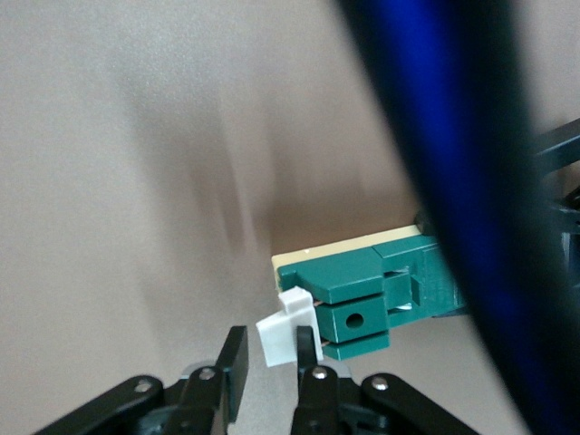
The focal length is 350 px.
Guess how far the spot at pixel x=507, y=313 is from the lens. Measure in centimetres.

20.2 cm.

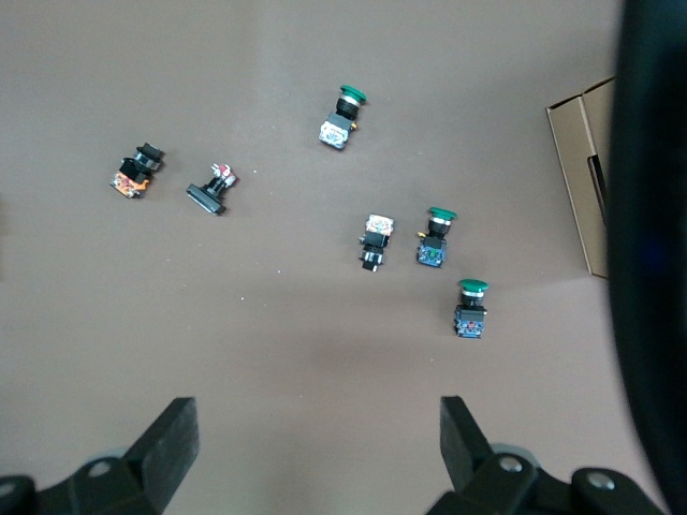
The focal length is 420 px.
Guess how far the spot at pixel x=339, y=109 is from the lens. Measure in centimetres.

55.9 cm.

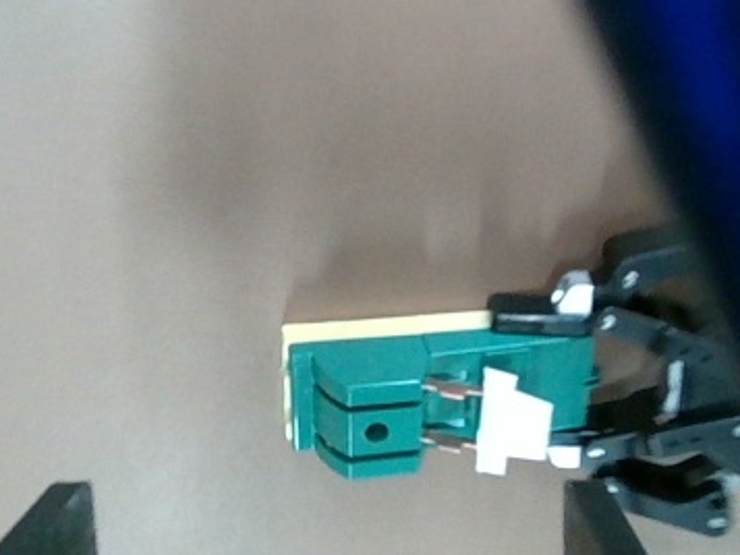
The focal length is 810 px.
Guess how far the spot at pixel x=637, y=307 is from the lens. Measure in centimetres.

31.1 cm.

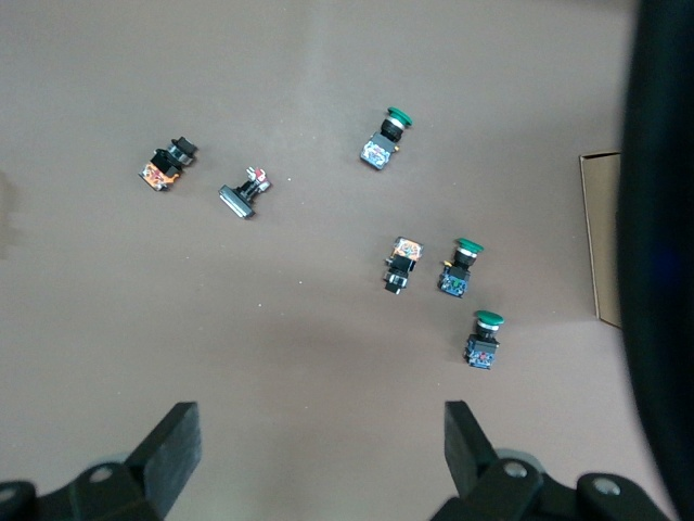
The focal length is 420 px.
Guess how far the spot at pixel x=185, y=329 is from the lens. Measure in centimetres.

61.1 cm.

